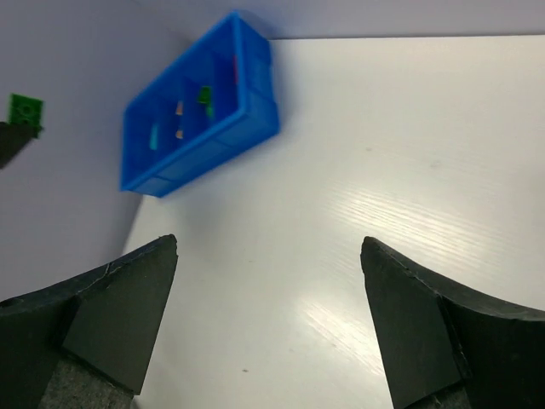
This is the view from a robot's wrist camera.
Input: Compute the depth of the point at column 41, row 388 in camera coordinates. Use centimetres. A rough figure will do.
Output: 7 centimetres.
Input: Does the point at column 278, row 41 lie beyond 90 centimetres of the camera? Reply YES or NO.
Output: NO.
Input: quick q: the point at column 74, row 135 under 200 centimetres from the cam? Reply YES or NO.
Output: YES.
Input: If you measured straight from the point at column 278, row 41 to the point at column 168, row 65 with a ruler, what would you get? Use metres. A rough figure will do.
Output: 0.31 metres.
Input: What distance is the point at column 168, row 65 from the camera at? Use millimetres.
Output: 742 millimetres.
